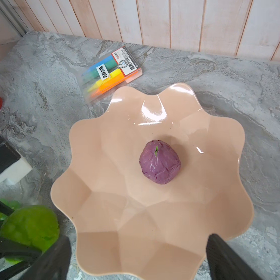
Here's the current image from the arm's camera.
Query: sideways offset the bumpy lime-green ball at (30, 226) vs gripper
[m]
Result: My estimate is 0.144 meters left.
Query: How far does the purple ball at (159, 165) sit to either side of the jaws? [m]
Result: Just about 0.031 meters right.
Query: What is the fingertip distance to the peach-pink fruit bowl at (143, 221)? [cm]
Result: 14.9 centimeters in a straight line.
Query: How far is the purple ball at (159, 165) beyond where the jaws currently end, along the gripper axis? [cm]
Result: It's 12.7 centimeters.
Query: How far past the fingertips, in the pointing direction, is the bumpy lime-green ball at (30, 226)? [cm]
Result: About 10.0 centimeters.
